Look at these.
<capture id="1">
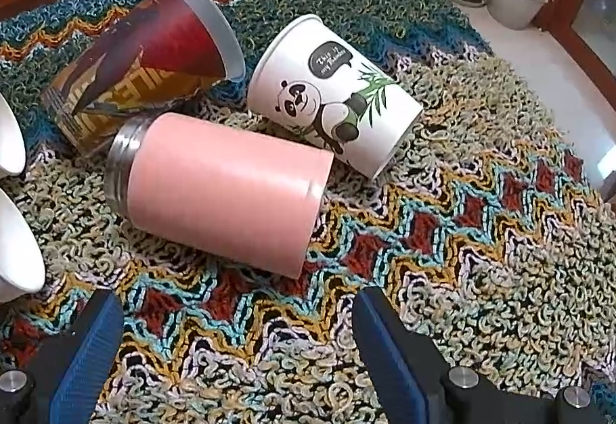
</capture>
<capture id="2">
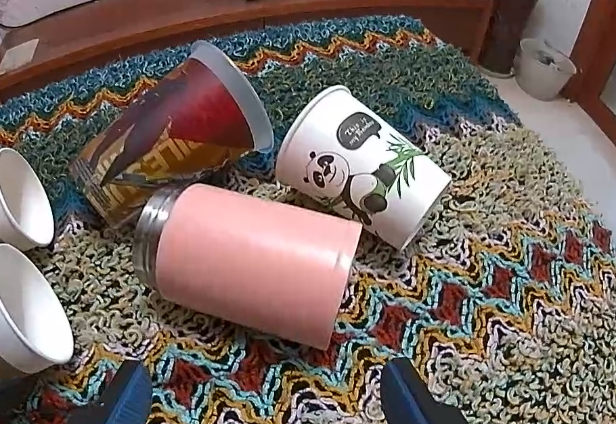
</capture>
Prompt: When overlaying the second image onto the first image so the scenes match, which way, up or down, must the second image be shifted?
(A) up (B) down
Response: (A)

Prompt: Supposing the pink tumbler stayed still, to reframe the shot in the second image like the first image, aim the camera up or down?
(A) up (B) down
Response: (B)

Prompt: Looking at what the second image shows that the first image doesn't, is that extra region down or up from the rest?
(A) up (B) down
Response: (A)

